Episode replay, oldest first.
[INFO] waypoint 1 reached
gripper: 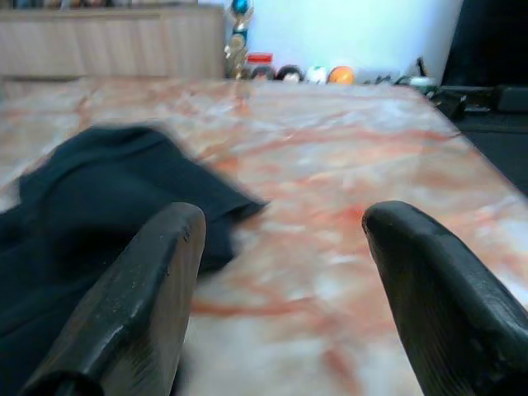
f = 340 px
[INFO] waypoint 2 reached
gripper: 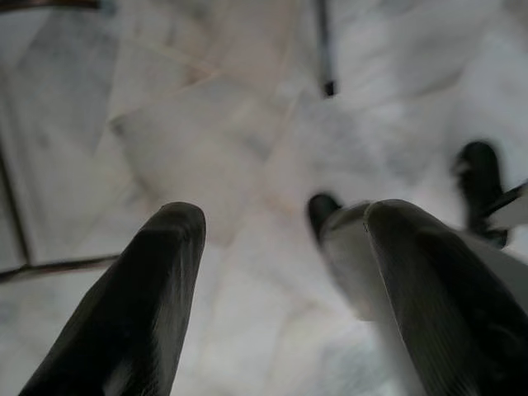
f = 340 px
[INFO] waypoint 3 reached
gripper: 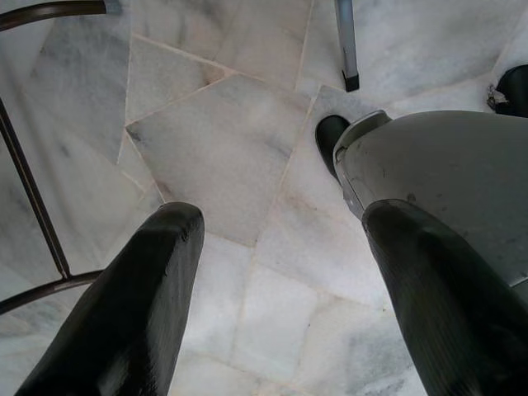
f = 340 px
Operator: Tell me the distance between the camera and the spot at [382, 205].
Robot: Approximately 9.9 cm
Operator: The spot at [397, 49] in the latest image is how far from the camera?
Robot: Approximately 53.9 cm
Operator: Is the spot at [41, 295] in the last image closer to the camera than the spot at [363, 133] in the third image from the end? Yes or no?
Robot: No
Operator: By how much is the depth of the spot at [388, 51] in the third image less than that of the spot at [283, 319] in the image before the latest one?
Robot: 11.0 cm
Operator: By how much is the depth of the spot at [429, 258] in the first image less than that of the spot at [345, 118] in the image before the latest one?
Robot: 53.3 cm
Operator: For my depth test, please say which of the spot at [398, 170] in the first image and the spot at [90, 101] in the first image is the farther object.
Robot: The spot at [90, 101] in the first image
